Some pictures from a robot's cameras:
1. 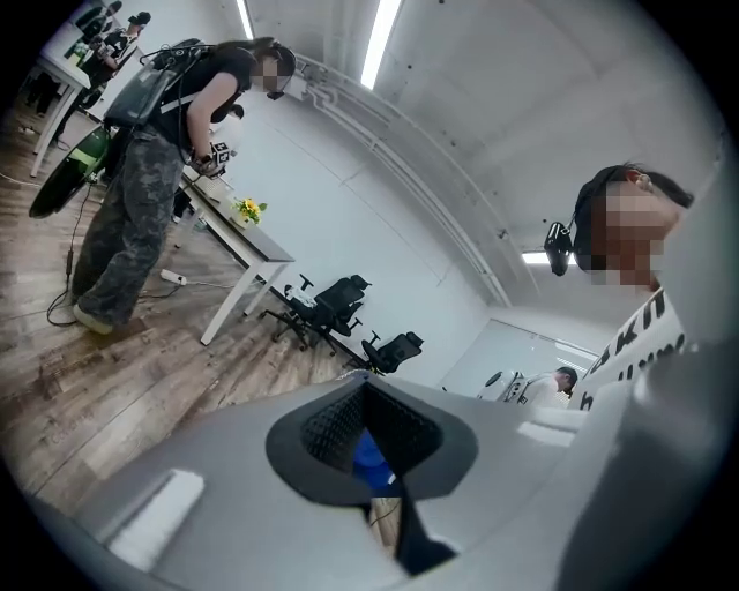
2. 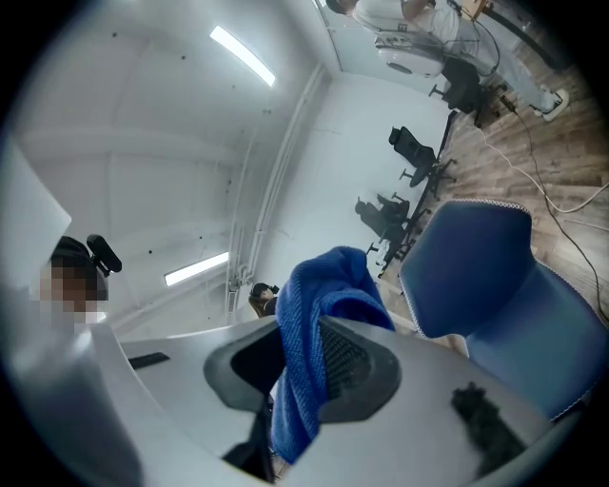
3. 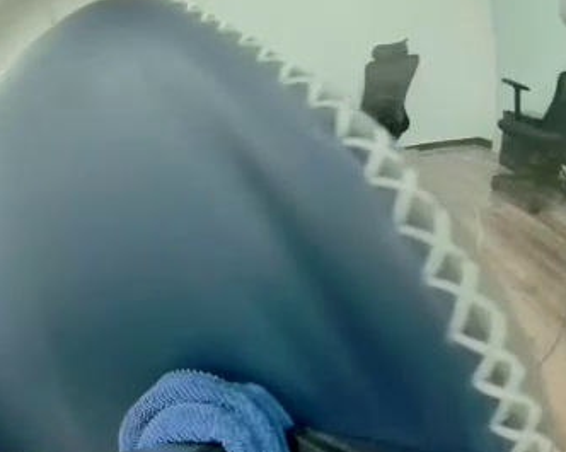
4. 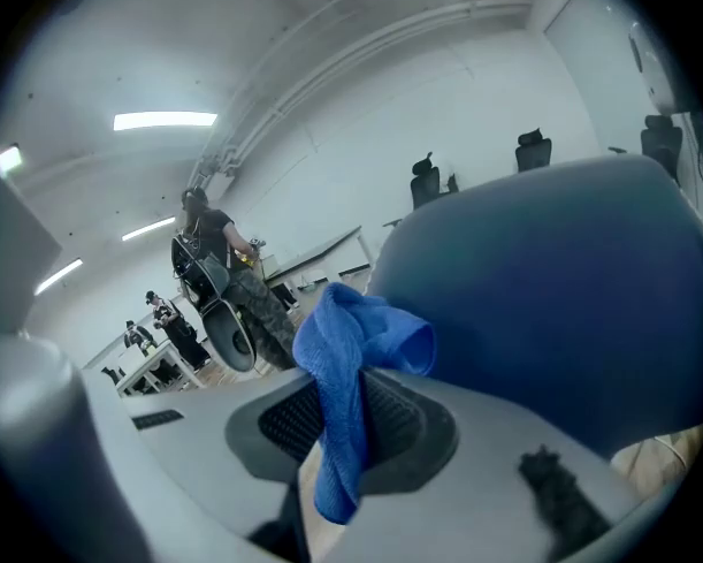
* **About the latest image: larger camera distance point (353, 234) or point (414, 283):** Point (353, 234)
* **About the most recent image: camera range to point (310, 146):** 7.3 ft
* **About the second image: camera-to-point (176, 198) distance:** 6.2 ft
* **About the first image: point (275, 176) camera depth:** 7.7 ft
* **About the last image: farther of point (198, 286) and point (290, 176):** Point (290, 176)
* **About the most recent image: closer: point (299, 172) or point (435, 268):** Point (435, 268)
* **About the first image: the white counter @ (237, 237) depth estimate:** 2.6 ft
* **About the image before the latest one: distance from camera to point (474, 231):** 3.9 ft
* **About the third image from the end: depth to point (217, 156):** 7.2 ft
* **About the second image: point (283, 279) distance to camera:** 12.1 ft
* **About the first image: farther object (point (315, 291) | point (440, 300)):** Point (440, 300)
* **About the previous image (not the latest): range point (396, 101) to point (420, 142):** 2.8 ft
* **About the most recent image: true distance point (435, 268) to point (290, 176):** 10.6 ft
